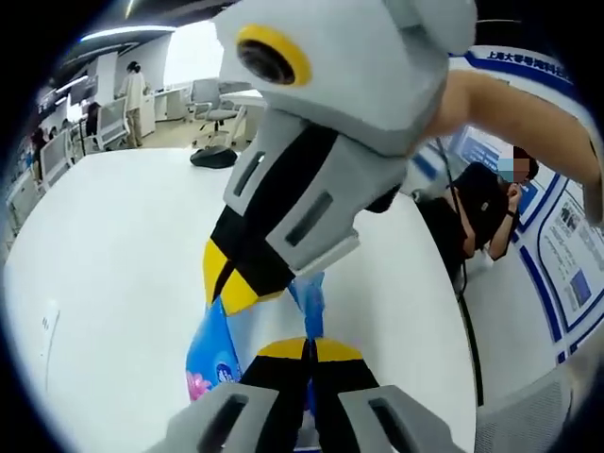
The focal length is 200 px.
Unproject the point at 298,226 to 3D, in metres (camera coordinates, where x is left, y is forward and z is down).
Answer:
(0.005, 0.083, -0.008)

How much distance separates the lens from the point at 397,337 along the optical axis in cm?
19.1

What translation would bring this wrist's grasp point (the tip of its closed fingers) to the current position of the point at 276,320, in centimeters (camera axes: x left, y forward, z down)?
(3.0, 5.4, 2.0)

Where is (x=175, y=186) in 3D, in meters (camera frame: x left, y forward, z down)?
(0.237, 0.275, -0.104)

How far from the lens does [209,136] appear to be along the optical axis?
2261 mm

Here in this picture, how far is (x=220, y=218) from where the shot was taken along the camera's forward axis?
99 mm

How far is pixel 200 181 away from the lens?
298mm

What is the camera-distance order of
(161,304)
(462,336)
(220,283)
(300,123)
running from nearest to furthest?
(300,123) < (220,283) < (161,304) < (462,336)

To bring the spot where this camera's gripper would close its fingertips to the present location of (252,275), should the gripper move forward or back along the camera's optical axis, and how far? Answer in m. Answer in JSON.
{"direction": "back", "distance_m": 0.034}

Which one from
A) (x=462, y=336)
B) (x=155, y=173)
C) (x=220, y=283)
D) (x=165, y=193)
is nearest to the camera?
(x=220, y=283)

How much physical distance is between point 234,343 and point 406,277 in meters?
0.231

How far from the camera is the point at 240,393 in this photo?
0.164 ft

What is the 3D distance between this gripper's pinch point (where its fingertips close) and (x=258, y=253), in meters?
0.062

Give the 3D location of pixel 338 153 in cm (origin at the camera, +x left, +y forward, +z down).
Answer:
(-1.1, 7.2, -3.6)

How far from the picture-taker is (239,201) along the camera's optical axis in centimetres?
9.3

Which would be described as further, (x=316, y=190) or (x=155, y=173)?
(x=155, y=173)

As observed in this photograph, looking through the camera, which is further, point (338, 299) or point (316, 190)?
point (338, 299)

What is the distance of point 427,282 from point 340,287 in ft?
0.480

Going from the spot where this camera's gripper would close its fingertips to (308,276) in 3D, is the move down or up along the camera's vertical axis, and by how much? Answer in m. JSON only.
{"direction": "up", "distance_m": 0.037}

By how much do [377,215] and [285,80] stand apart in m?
0.325

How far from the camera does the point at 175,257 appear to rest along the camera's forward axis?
192mm

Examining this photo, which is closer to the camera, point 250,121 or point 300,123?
point 300,123

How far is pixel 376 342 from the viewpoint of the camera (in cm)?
18.3

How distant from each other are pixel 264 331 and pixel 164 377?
0.358 ft

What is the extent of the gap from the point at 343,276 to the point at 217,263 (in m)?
0.163

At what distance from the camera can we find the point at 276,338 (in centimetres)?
16.6

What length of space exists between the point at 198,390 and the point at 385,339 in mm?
182
